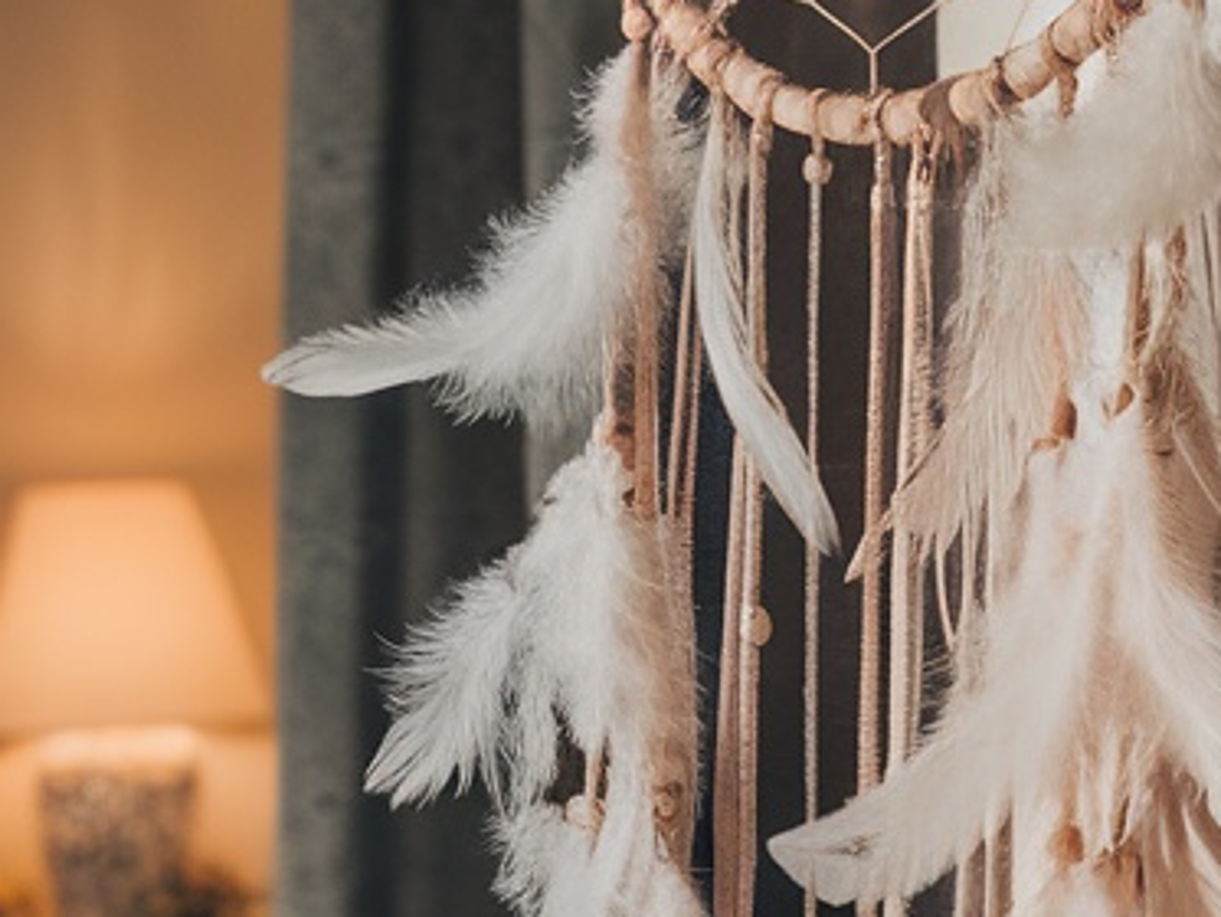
### distance camera the cream feather at (1091, 695)
In camera coordinates, the cream feather at (1091, 695) has a depth of 0.770 metres.

